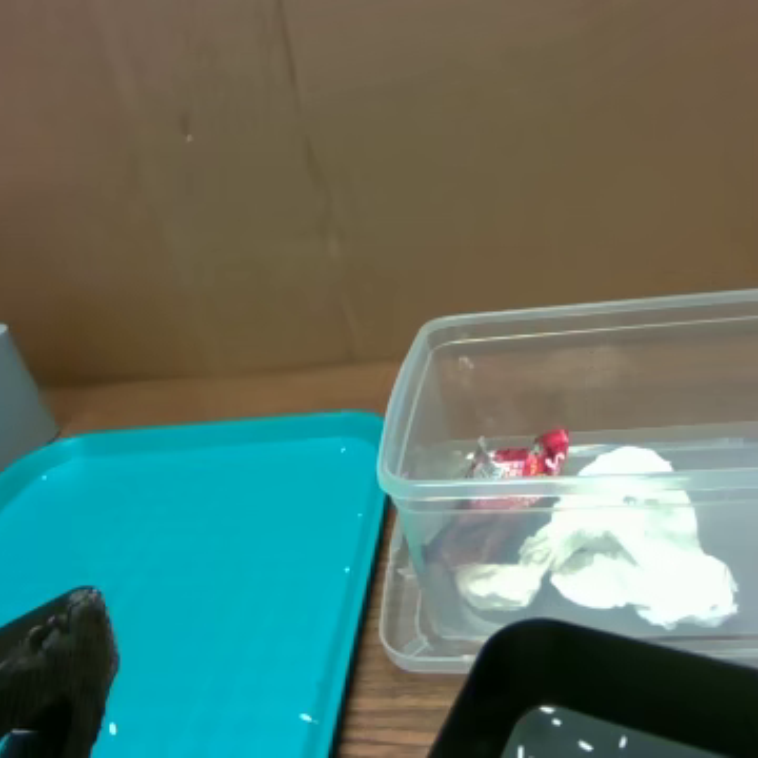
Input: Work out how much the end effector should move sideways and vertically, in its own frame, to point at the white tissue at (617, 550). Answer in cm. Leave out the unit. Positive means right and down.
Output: [8.8, 14.5]
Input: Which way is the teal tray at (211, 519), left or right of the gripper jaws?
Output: left
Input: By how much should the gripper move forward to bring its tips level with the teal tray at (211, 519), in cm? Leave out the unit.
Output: 29.5
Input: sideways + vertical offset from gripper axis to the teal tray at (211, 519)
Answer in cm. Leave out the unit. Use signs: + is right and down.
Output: [-14.9, 19.9]
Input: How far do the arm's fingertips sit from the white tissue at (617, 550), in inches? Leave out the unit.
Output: 10.2
